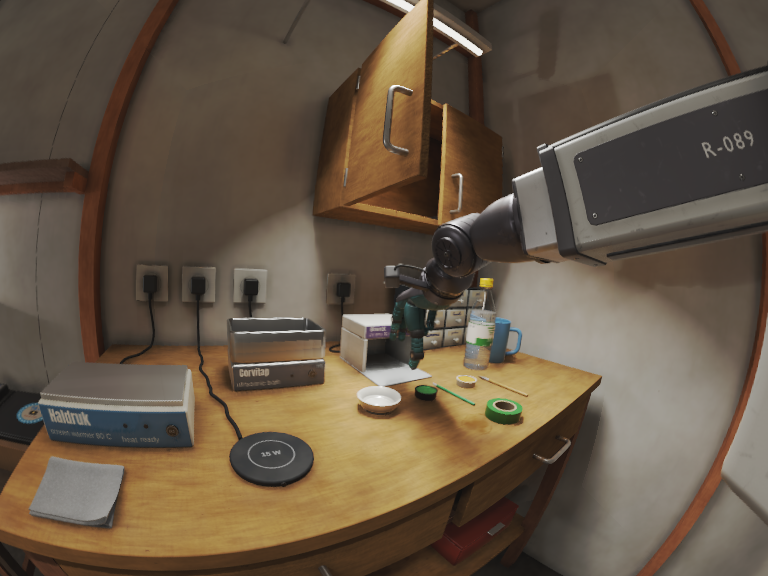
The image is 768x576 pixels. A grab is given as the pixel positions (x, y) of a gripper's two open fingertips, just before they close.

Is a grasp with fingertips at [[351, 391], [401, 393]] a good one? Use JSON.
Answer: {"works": false, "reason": "slips"}

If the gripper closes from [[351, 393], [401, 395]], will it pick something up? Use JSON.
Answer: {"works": false, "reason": "slips"}

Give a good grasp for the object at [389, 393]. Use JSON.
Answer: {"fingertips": [[351, 403], [405, 408]]}

